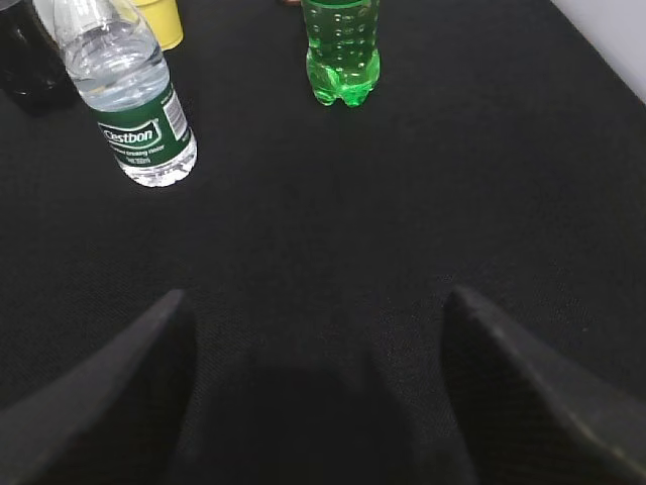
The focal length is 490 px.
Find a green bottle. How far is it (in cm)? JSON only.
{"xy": [342, 52], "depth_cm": 37.6}
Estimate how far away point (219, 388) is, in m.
0.282
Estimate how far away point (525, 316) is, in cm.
29.5
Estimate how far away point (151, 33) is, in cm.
31.0
